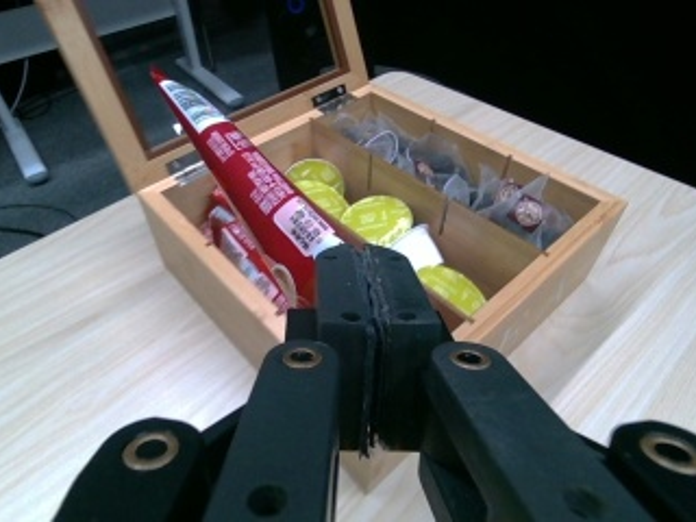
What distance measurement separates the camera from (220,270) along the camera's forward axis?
10.49 inches

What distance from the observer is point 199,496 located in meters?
0.057

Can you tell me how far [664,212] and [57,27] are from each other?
481 millimetres

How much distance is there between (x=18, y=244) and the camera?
1307 millimetres

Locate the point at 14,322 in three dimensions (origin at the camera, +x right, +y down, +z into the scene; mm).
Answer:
(-245, 46, 330)

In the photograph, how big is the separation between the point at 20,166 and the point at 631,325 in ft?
5.779

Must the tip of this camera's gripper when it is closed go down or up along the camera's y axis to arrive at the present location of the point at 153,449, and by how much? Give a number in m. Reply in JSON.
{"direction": "down", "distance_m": 0.016}

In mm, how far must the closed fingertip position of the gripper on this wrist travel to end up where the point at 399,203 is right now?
240

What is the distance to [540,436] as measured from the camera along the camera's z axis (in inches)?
2.28

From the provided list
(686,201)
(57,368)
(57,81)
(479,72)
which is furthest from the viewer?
(57,81)

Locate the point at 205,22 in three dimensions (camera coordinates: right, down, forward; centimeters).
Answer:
(-72.2, -120.5, 233.5)

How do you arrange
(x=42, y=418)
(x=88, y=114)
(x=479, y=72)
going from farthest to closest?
(x=88, y=114) → (x=479, y=72) → (x=42, y=418)

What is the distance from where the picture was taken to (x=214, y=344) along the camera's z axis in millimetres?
319

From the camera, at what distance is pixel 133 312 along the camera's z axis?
13.31 inches

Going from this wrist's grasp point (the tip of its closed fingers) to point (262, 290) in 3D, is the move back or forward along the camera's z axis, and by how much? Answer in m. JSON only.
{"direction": "forward", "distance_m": 0.149}

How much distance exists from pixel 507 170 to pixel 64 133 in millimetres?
1859

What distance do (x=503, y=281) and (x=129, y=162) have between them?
26.2 cm

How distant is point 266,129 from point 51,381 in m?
0.240

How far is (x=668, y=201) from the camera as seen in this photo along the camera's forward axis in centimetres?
43.1

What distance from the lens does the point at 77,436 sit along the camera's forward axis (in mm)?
272

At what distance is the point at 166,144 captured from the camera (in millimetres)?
327

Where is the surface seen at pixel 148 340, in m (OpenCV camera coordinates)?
(-0.139, 0.056, 0.321)

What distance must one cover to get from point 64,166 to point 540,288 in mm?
1730

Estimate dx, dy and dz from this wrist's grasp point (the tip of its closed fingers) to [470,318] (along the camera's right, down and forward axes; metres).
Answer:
(0.060, 0.022, 0.130)

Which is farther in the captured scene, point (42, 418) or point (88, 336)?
point (88, 336)

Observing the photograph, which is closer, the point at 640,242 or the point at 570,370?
the point at 570,370

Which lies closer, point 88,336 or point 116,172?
point 88,336
